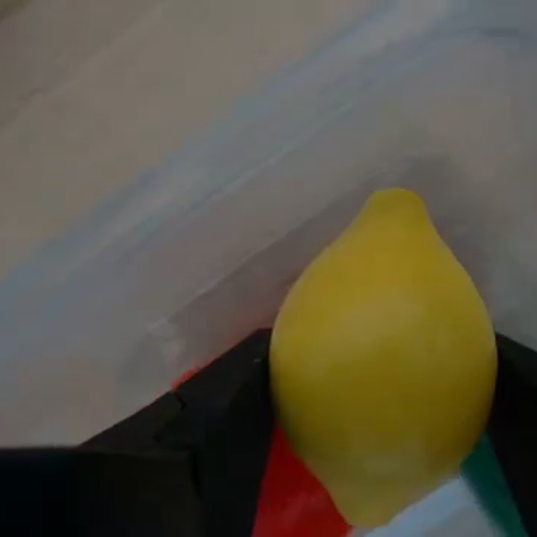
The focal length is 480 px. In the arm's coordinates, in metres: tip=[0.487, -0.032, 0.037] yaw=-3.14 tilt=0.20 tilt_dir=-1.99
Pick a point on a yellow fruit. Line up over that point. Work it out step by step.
Yellow fruit: at (384, 351)
Where the gripper would land: (375, 357)
Error right in the image ≈ -0.003 m
Error up in the image ≈ 0.011 m
Image right, in the arm's axes = (cos(yaw), sin(yaw)) = (cos(-3.14), sin(-3.14)) = (-1.000, -0.002)
Image up, in the arm's axes = (-sin(yaw), cos(yaw)) = (0.002, -1.000)
Move = error right * image right + error up * image up = -0.003 * (-1.000, -0.002) + 0.011 * (0.002, -1.000) = (0.003, -0.011) m
Target = tip + move = (0.487, -0.032) + (0.003, -0.011) = (0.490, -0.043) m
Length of the move = sqrt(0.003^2 + (-0.011)^2) = 0.011 m
Lined up already (within 0.02 m)? 0.011 < 0.02, so yes
